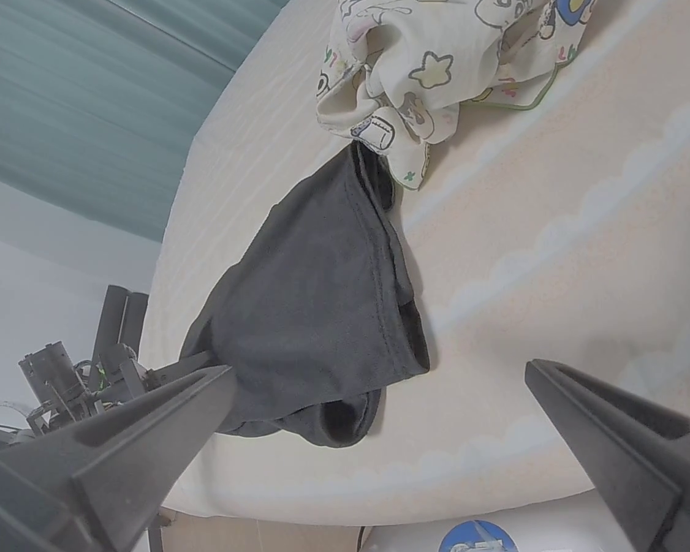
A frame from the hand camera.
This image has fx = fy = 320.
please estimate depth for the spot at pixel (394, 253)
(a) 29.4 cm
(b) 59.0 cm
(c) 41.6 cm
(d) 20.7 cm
d
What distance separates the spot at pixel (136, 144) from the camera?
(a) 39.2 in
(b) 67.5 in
b
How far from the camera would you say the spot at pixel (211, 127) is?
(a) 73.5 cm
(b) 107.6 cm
b
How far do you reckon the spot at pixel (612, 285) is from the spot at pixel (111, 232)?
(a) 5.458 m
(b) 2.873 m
b
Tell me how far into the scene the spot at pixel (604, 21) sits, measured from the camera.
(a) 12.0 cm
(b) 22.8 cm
a
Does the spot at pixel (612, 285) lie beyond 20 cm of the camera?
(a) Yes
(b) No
b
